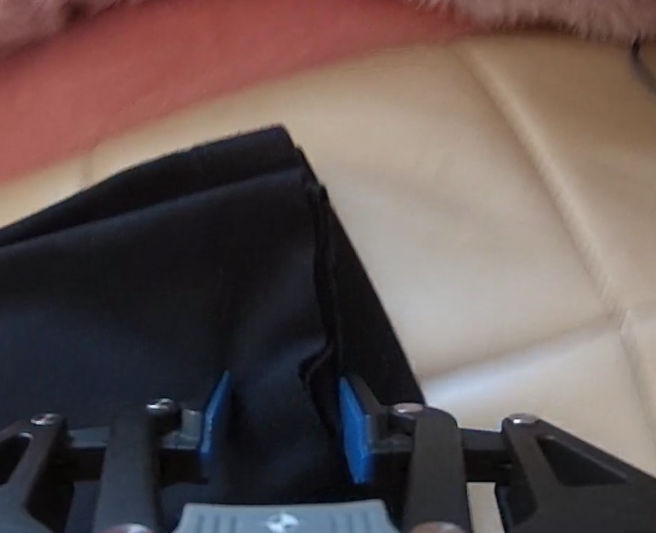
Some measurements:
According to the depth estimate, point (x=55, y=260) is 6.6 inches from the camera.
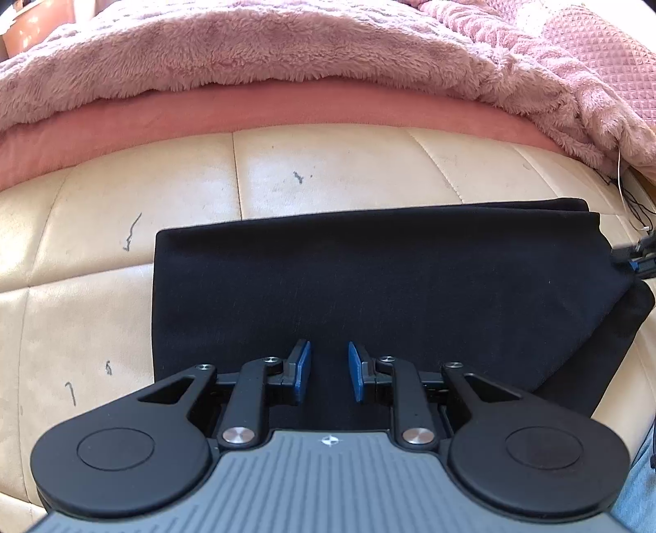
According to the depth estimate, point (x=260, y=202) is 8.9 inches from the camera.
